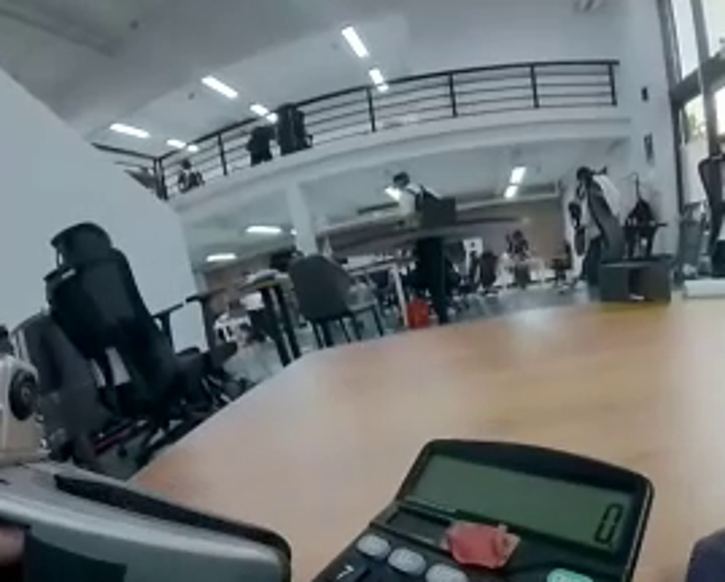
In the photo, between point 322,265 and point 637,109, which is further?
point 637,109

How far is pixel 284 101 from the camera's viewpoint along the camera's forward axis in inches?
272.42

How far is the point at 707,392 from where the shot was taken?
0.809 feet

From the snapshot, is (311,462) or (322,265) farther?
(322,265)

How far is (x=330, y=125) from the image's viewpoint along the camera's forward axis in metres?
6.84

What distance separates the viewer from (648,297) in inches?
28.10

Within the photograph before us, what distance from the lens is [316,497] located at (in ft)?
0.91

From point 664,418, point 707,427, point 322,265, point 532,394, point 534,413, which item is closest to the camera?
point 707,427

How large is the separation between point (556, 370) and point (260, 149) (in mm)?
7289

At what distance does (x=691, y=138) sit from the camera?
13.536 feet

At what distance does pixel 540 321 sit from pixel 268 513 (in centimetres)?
60.8

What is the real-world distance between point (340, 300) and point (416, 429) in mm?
2481

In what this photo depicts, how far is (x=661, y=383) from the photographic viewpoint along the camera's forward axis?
0.29m

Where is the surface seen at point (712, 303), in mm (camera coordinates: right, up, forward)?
(648, 25, 603)

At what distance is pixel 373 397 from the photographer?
48.7 cm

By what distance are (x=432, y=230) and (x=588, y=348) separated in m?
1.13

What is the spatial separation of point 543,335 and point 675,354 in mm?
252

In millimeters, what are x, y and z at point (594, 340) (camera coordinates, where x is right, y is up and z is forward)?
(310, -55, 502)

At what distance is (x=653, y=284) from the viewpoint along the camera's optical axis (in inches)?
28.31

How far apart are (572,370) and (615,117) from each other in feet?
21.53

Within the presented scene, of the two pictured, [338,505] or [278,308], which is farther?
[278,308]

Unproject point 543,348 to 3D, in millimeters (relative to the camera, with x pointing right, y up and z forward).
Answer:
(238, -70, 520)

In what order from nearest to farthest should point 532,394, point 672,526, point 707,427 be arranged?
point 672,526 < point 707,427 < point 532,394
